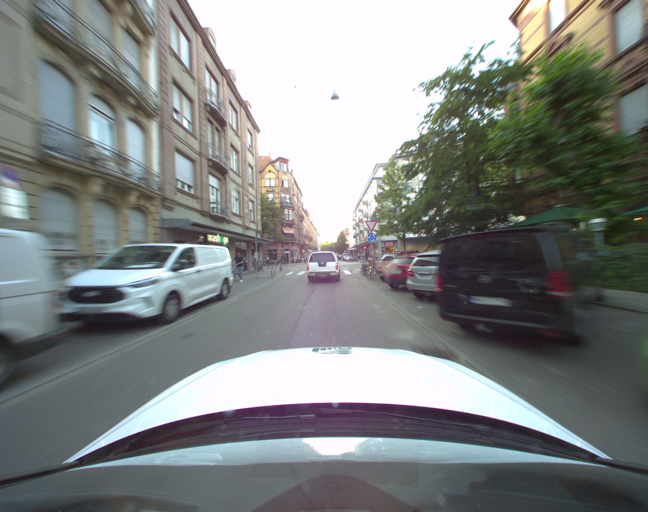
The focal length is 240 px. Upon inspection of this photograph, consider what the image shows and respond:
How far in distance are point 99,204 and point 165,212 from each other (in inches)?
118

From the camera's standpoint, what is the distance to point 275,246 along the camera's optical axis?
48962 millimetres

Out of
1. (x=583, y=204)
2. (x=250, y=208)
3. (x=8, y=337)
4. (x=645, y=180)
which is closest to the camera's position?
(x=8, y=337)

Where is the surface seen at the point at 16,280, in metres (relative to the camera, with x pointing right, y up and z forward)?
(-3.71, -0.29, 3.02)

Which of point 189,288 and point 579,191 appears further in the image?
point 579,191

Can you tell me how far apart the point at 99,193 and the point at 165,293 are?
551 cm

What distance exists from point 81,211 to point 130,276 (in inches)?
194

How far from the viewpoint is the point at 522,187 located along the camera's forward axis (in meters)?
13.2

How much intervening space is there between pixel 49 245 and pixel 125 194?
712 cm

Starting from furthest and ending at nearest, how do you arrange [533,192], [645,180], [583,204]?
[533,192] → [645,180] → [583,204]

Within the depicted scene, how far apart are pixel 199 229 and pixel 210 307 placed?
24.3 ft

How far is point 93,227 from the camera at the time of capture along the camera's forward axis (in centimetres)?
810

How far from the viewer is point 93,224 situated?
26.7ft

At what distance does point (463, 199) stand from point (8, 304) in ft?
46.8

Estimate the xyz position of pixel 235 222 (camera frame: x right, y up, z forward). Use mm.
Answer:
(-7298, 2748, 20084)

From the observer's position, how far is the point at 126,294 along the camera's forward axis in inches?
199

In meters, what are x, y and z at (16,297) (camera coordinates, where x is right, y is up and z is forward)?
(-3.70, -0.49, 3.00)

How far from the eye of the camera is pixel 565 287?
10.6 feet

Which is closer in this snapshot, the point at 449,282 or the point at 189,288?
the point at 449,282

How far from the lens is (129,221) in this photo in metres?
9.76

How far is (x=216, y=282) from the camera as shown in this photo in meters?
8.16

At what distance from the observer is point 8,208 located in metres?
4.55
